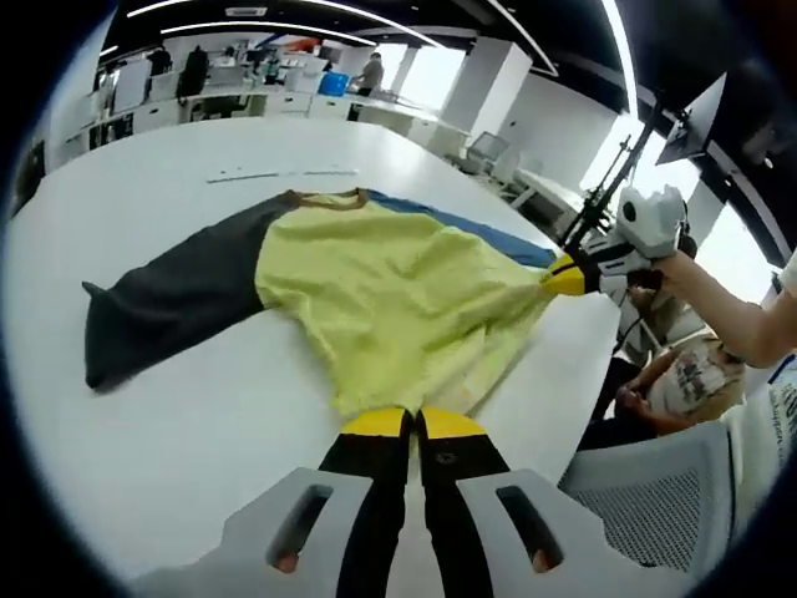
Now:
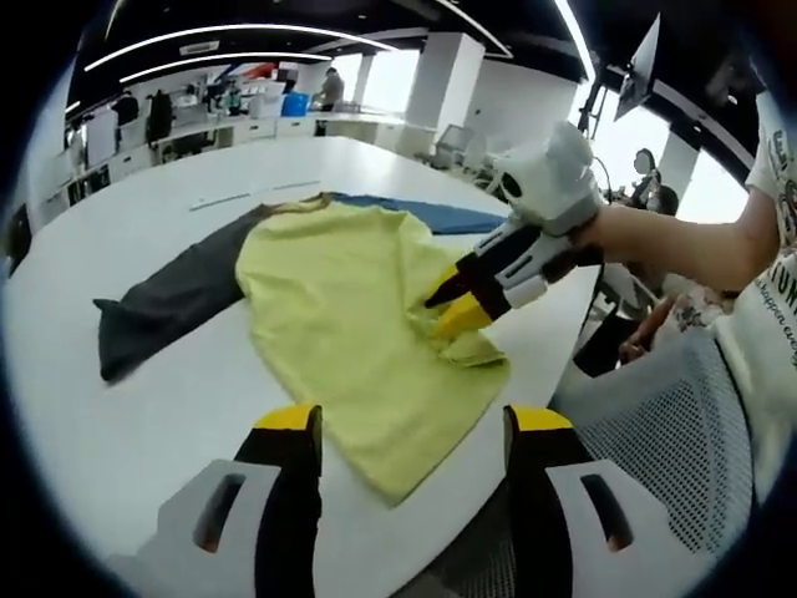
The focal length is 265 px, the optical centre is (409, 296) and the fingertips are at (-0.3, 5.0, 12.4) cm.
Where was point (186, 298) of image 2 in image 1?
[191, 298]
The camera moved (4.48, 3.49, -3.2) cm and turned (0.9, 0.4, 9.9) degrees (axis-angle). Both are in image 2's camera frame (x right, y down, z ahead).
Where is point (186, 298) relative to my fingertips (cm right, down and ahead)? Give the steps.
In image 1: (191, 298)
Lens distortion: too large to triangulate
Depth ≈ 20.1 cm
Right of the camera ≈ -23.1 cm
Down from the camera ≈ 0.2 cm
From the fingertips = (right, down, depth) - fingertips = (-23.1, 0.2, 20.1) - (-0.3, 5.0, 12.4) = (-22.8, -4.8, 7.7) cm
Would the fingertips close on that exact spot? no
